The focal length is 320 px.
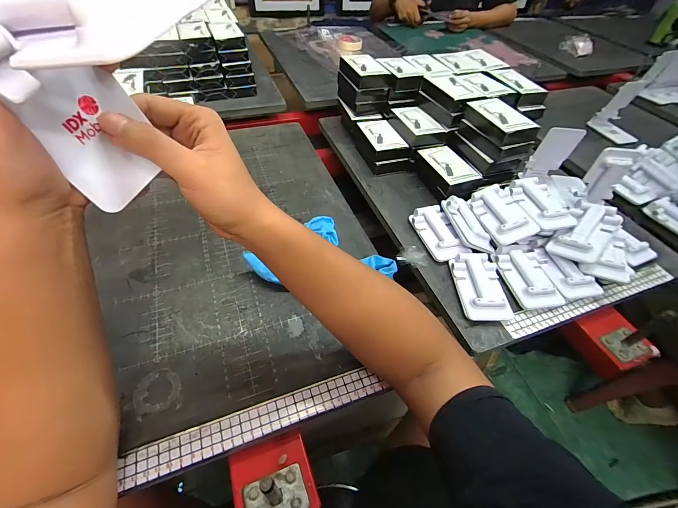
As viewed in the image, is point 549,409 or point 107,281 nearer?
point 107,281

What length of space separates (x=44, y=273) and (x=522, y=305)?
0.512 metres

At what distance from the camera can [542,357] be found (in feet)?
4.072

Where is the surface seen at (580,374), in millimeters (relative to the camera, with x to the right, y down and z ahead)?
(888, 443, 1173)

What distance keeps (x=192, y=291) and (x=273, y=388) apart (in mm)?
181

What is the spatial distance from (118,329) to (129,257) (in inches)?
4.83

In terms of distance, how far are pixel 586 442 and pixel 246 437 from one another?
1296mm

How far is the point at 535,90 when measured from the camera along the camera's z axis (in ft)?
2.068

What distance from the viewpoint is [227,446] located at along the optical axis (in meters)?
0.326

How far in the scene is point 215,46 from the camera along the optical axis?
29.44 inches

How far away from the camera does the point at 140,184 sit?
0.726ft

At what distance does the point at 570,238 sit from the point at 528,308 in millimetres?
129

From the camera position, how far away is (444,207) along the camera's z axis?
0.541m

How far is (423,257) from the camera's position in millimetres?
507

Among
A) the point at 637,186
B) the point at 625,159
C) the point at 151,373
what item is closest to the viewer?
the point at 151,373

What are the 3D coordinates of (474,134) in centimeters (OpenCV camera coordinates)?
(24.2, -21.5, 57.3)

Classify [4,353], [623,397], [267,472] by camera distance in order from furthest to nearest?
[623,397]
[267,472]
[4,353]

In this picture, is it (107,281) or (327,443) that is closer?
(107,281)

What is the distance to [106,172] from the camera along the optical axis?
0.663 feet

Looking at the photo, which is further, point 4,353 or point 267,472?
point 267,472

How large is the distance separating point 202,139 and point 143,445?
307mm

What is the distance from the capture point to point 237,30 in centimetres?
77.0

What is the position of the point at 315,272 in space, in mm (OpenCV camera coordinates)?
(-21, 17, 290)
